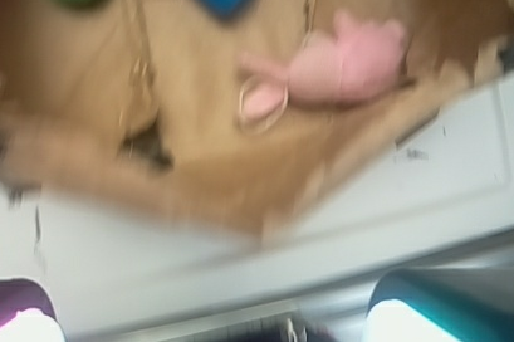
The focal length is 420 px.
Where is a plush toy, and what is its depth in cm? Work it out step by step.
Location: (348, 68)
Endpoints: (243, 85), (406, 41)
Size in pixels = √((406 − 243)² + (85 − 41)²) = 169 px
Real size ≈ 10.1 cm
Distance from the camera = focal length × real size ÷ size in pixels = 420 × 10.1 ÷ 169 = 25.1 cm
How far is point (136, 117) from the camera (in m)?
0.255
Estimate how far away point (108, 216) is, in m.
0.260
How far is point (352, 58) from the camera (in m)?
0.233
